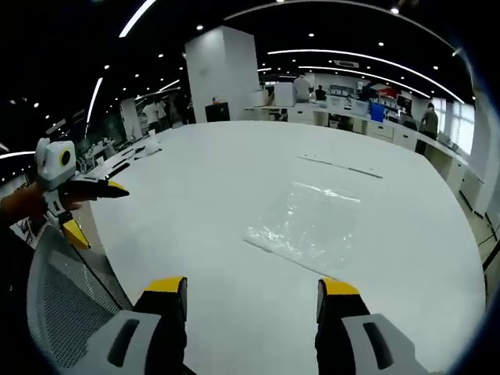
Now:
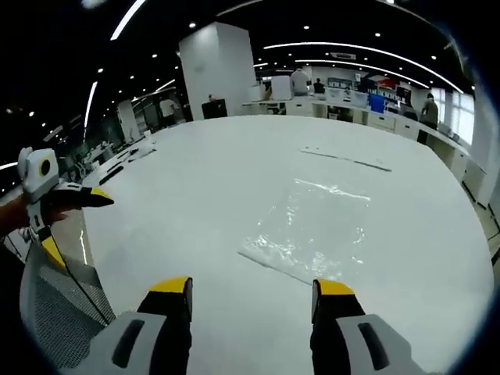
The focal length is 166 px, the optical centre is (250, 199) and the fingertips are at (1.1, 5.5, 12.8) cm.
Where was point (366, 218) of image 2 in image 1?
[358, 220]
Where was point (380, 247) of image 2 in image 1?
[370, 243]
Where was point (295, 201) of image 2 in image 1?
[293, 200]
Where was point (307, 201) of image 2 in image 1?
[304, 201]
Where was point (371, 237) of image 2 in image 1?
[361, 234]
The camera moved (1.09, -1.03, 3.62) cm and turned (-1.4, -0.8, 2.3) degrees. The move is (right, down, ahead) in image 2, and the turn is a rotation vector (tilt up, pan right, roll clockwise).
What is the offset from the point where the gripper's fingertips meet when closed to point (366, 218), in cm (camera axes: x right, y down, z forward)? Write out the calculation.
In image 1: (358, 220)
Lens distortion: too large to triangulate
Estimated depth ≈ 23.2 cm
Right of the camera ≈ 19.7 cm
Down from the camera ≈ 3.2 cm
Offset = (right, down, depth) − fingertips = (19.7, 3.2, 23.2) − (1.1, 5.5, 12.8) = (18.6, -2.3, 10.4) cm
Between the fingers? no
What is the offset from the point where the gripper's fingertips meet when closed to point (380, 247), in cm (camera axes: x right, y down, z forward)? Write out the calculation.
In image 1: (370, 243)
Lens distortion: too large to triangulate
Estimated depth ≈ 18.2 cm
Right of the camera ≈ 19.3 cm
Down from the camera ≈ 7.1 cm
Offset = (right, down, depth) − fingertips = (19.3, 7.1, 18.2) − (1.1, 5.5, 12.8) = (18.2, 1.6, 5.4) cm
Between the fingers? no
